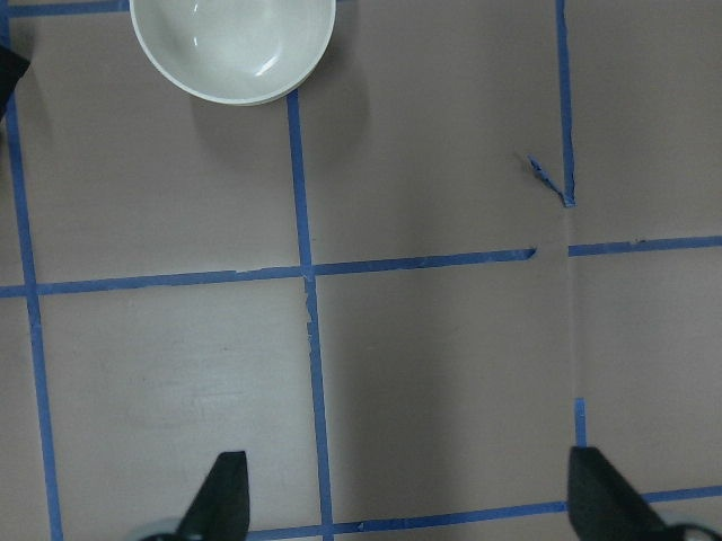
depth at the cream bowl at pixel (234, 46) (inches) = 17.4
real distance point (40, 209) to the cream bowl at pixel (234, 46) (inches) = 8.6
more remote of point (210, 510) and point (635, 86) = point (635, 86)
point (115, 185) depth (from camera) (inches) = 17.8
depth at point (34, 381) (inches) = 18.1
